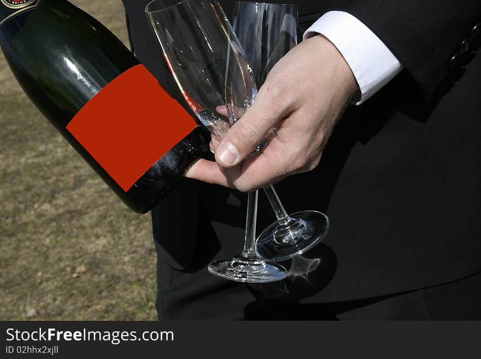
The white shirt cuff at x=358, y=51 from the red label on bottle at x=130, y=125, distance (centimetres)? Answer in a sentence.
The direct distance between the white shirt cuff at x=358, y=51 and the red label on bottle at x=130, y=125 works out to 18.3 cm.
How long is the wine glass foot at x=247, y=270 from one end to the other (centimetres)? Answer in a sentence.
End to end, the wine glass foot at x=247, y=270 spans about 6.8 cm.
